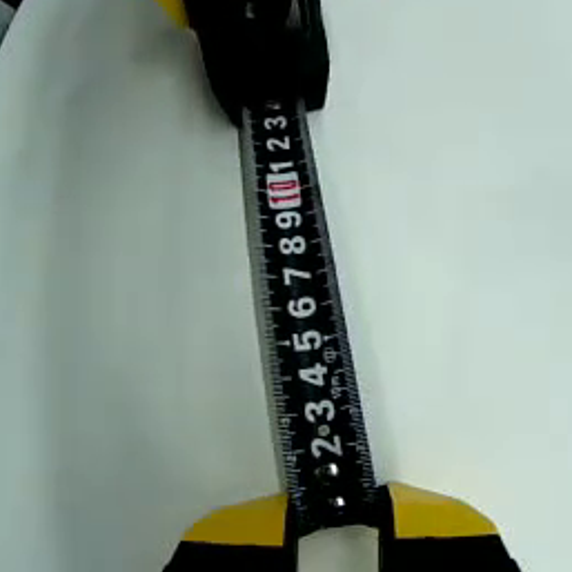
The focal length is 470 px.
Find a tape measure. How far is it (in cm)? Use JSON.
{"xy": [319, 421], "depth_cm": 12.2}
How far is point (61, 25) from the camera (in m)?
0.217
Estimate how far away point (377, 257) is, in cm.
15.1
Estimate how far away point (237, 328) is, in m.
0.145
